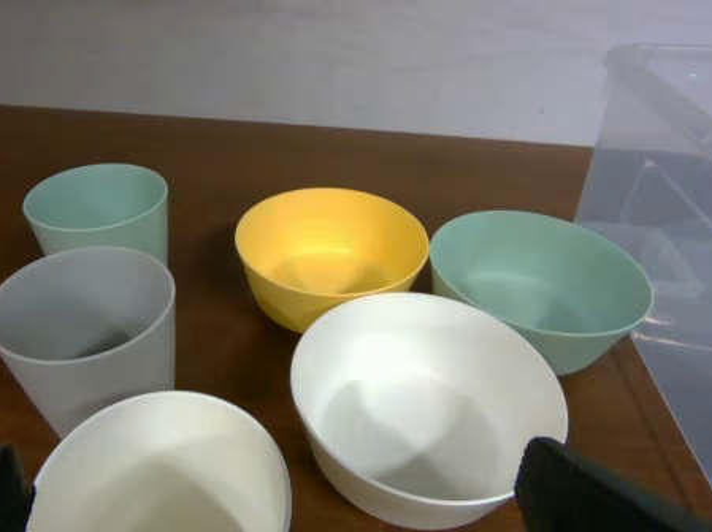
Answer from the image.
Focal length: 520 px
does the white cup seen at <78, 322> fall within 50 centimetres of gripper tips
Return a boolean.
true
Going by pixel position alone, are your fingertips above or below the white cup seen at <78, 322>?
below
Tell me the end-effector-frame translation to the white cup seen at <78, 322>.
left 10.2 centimetres, then down 5.9 centimetres, then forward 15.5 centimetres
